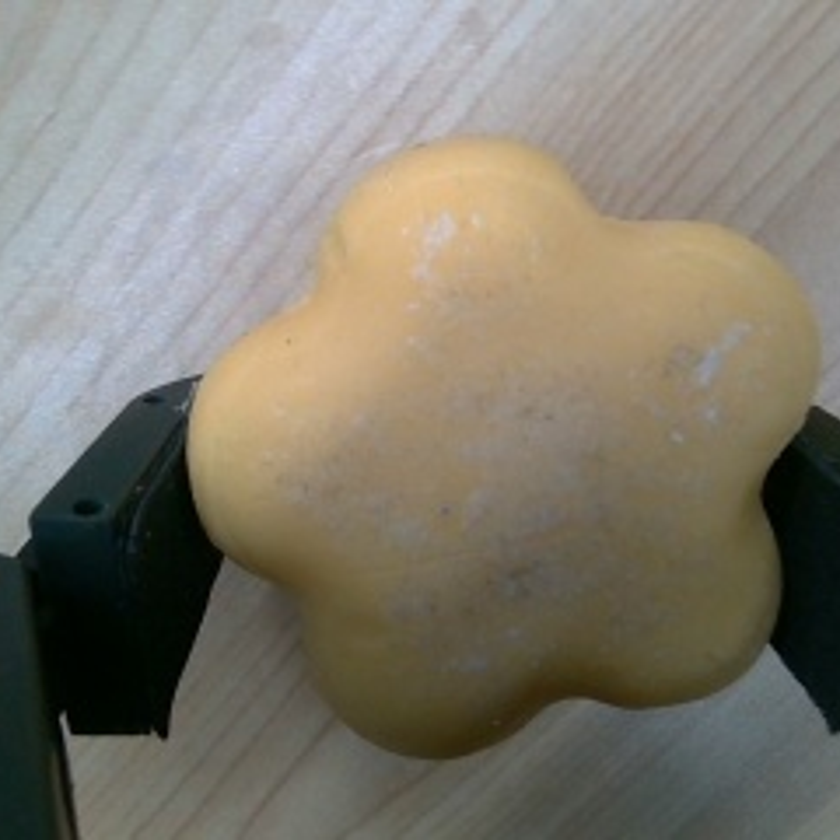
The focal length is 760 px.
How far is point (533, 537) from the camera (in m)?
0.07
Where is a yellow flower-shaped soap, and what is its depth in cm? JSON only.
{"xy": [523, 526], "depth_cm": 7.1}
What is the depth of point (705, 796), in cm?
12.0
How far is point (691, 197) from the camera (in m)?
0.10
